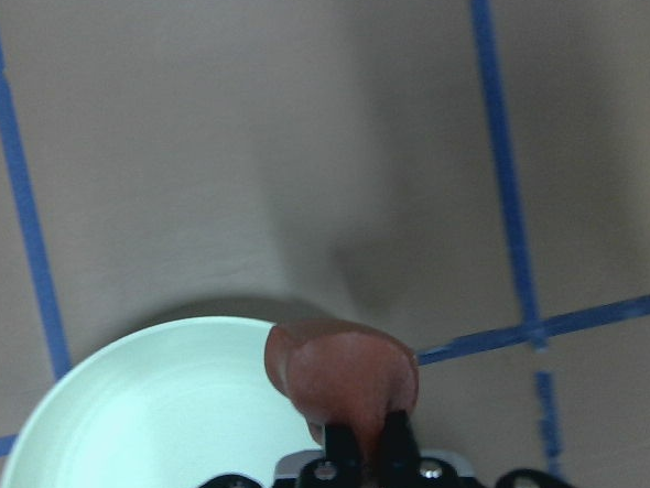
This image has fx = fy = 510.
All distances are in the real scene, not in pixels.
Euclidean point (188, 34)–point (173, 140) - 0.053 m
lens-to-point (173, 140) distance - 0.258 m
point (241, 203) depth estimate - 0.259 m
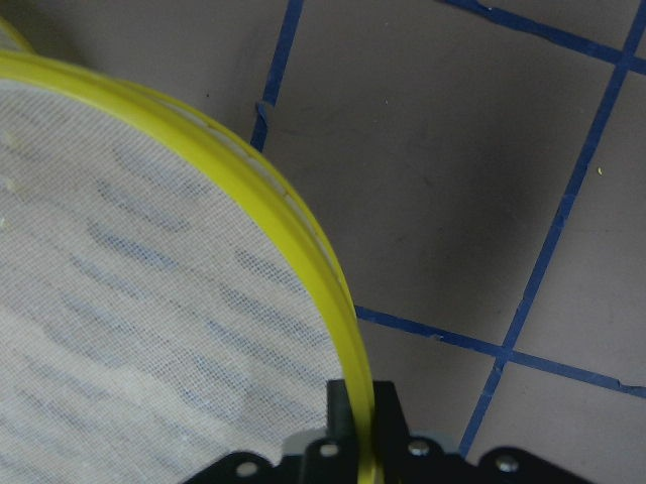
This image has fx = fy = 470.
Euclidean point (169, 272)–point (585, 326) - 0.346 m
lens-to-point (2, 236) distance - 0.157 m
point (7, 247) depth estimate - 0.158 m
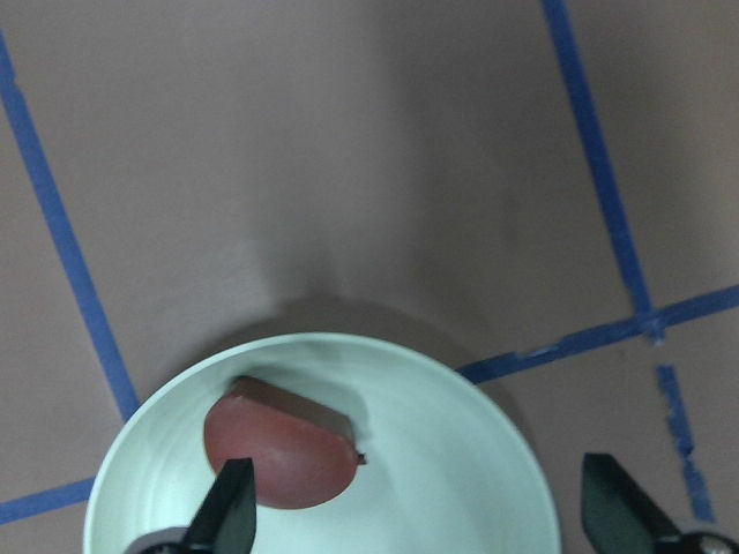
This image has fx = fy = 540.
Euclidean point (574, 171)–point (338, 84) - 0.104 m
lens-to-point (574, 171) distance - 0.225 m
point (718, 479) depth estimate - 0.237 m
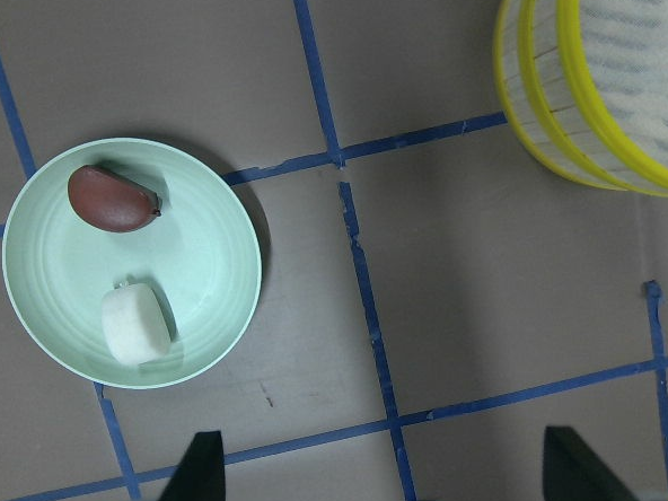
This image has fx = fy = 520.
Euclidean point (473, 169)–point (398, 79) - 0.094 m
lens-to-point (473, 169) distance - 0.427 m
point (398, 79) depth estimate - 0.415 m
